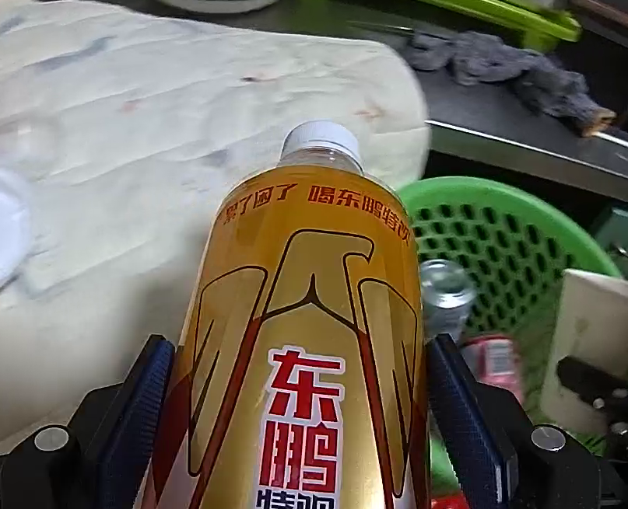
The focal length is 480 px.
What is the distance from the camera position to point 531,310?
17.57 inches

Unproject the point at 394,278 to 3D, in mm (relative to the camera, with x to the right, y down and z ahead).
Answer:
(20, 6, 115)

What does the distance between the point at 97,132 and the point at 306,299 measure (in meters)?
0.253

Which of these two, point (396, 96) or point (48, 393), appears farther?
point (396, 96)

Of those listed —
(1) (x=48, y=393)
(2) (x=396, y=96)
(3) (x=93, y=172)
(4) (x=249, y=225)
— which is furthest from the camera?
(2) (x=396, y=96)

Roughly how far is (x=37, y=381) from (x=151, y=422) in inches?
5.21

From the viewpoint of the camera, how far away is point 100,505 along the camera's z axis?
0.067 metres

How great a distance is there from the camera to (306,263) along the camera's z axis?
10.8cm

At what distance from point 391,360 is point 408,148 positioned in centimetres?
30.6

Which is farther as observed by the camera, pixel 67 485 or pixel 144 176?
pixel 144 176

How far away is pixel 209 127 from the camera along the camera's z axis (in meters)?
0.313

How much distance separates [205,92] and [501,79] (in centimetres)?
32.3

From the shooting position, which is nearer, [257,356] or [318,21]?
[257,356]

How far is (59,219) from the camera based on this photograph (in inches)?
9.59

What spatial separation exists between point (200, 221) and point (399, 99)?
8.00 inches

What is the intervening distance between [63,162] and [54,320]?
114 millimetres

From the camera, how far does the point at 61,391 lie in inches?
7.44

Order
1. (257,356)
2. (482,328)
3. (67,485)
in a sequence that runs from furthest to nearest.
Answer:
(482,328)
(257,356)
(67,485)

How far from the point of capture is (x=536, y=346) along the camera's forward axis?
449 millimetres

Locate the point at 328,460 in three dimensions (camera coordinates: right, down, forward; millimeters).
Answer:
(3, 38, 83)

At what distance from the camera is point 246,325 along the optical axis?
0.326 ft

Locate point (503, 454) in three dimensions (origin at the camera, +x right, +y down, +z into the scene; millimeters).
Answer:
(33, 36, 75)

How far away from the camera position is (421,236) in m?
0.420
